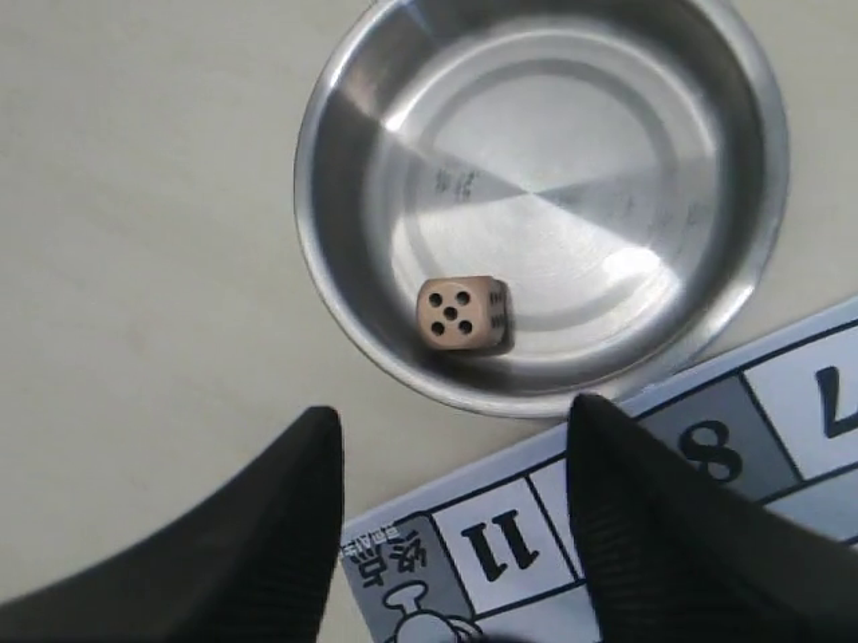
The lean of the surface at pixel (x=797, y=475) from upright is 89 degrees.
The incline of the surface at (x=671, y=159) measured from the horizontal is 10 degrees.
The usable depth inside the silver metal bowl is 4.3 cm.
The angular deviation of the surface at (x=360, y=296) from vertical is 14 degrees.
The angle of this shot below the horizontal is 71 degrees.
